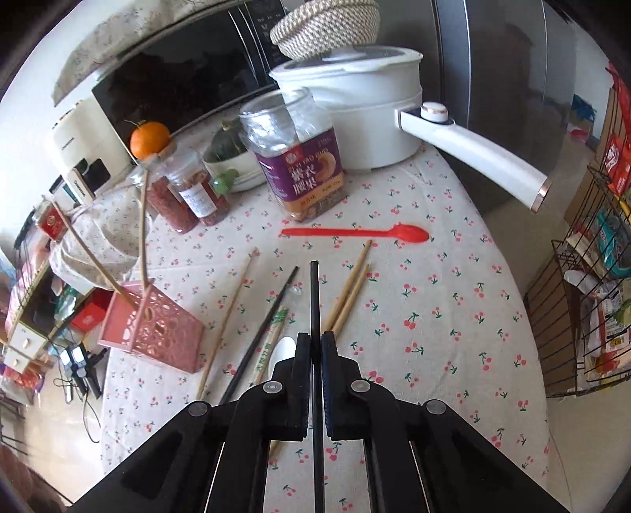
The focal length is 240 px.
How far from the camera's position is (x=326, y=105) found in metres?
0.252

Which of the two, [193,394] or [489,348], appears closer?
[489,348]

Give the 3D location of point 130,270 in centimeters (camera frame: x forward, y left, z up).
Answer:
(58.0, 56.8, 2.0)

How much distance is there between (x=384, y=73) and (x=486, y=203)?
551mm

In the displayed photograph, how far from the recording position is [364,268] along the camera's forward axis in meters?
0.262

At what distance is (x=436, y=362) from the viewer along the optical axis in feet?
0.637

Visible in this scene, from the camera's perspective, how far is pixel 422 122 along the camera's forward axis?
22.8 cm

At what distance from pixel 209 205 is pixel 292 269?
7.01 inches

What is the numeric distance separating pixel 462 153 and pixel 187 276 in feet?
1.303

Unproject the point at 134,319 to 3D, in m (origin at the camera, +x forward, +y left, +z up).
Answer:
(0.228, 0.219, -0.050)

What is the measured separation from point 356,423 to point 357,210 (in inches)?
11.24

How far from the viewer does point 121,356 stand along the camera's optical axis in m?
0.279

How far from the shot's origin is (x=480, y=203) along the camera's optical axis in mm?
556

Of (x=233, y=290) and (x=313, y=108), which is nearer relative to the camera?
(x=313, y=108)

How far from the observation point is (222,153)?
1.128 ft

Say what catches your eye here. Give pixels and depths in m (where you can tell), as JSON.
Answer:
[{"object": "black chopstick", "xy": [314, 300]}, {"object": "cherry-print worktop", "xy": [434, 300], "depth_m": 0.227}, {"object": "red spoon", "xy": [355, 233], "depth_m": 0.294}, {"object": "pink holder", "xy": [152, 330], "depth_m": 0.193}]

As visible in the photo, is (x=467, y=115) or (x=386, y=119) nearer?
(x=386, y=119)

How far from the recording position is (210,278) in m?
0.313
